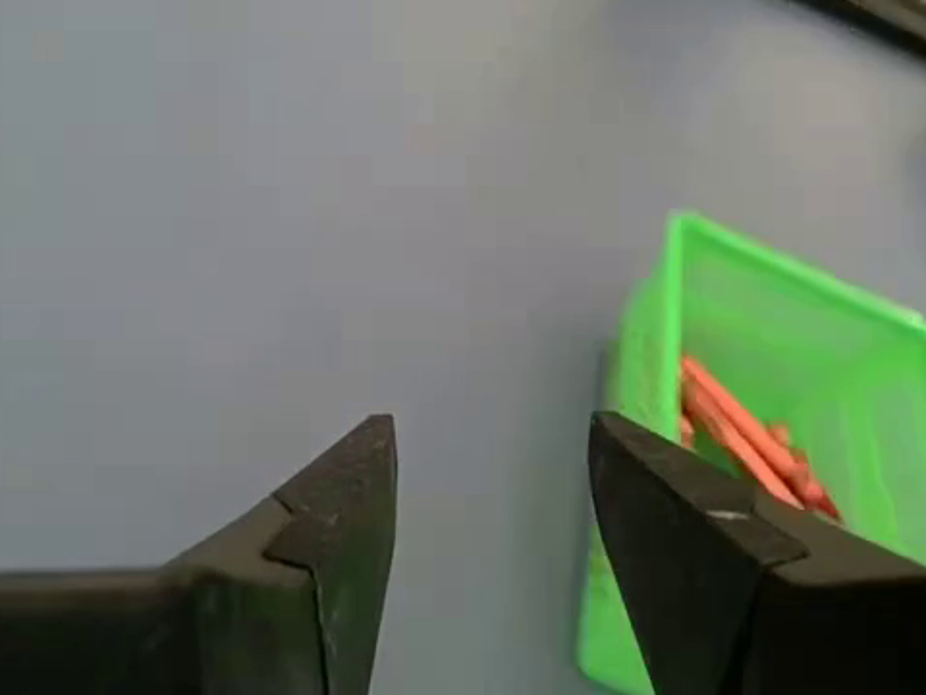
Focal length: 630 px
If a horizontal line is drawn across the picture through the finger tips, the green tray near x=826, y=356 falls above it.
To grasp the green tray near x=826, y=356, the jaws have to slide right.
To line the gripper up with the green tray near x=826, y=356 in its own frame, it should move 13.9 cm right and 3.1 cm down.
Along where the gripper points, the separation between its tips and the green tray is 12.6 cm.
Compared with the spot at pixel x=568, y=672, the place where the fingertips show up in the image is higher.
